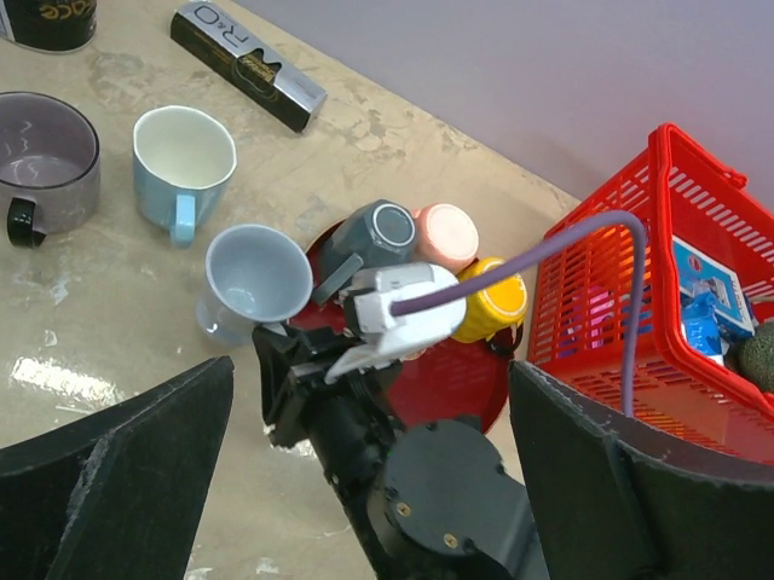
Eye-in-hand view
Which horizontal direction in the image must a gripper holding the yellow cup seen at column 496, row 307 go to deliver it to the handle seen at column 22, row 235, right or left?
Answer: left
If this photo were mirrored horizontally, which would appear on the right, the mug seen at column 184, row 150 or the handle seen at column 22, row 235?
Answer: the handle
If the left half of the photo were blacked out, could you still see the mug seen at column 184, row 150?
Answer: no
Which statement about distance from the camera is true: the yellow cup seen at column 496, row 307 is nearer or the handle seen at column 22, row 235 is nearer?
Answer: the handle is nearer
